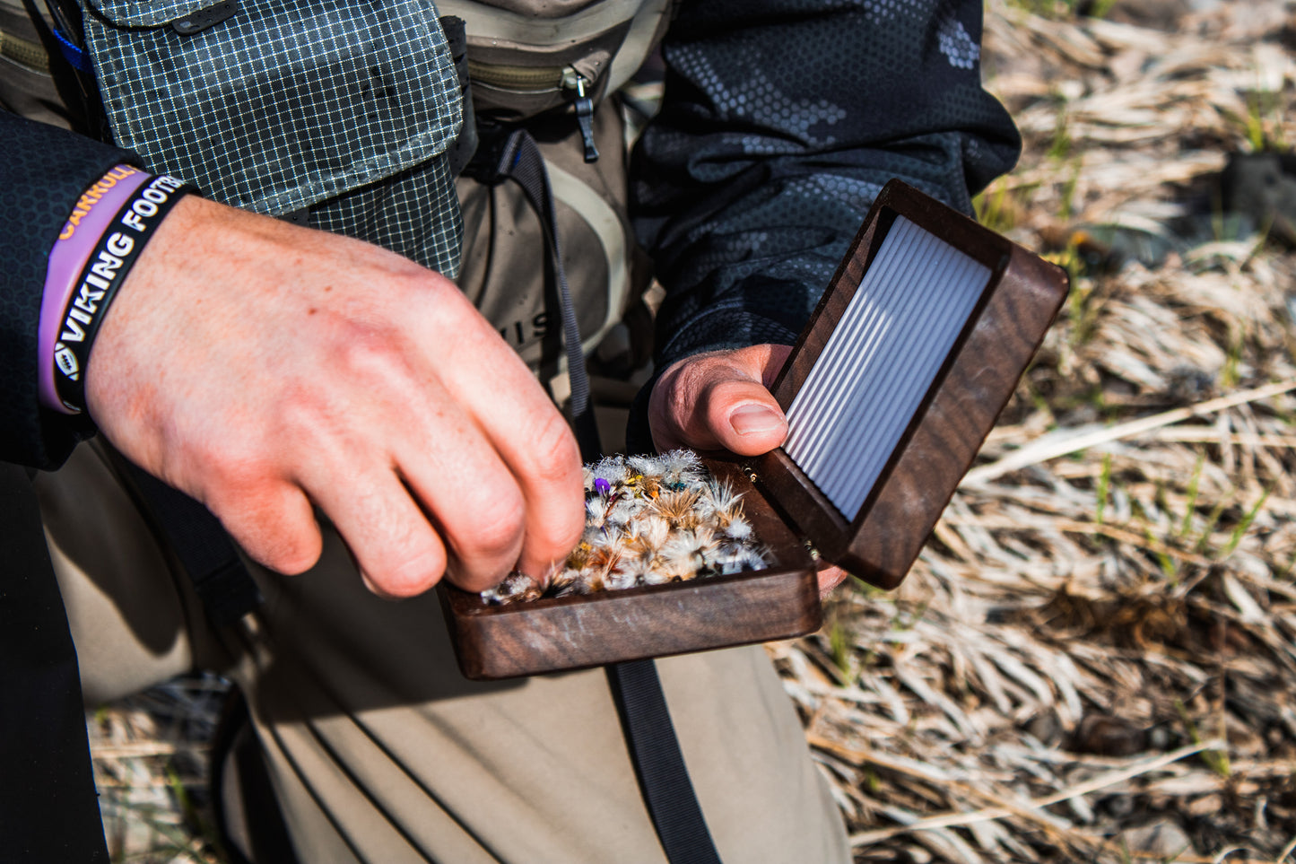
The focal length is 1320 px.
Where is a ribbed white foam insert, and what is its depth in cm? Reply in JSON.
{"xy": [882, 361], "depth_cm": 38.9}
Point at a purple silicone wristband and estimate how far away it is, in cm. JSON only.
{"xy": [75, 261], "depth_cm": 33.1}
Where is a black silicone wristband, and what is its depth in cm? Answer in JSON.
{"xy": [107, 282], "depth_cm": 32.7}
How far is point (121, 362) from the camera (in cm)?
32.5
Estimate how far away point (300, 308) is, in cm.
31.6
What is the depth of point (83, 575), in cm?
46.9
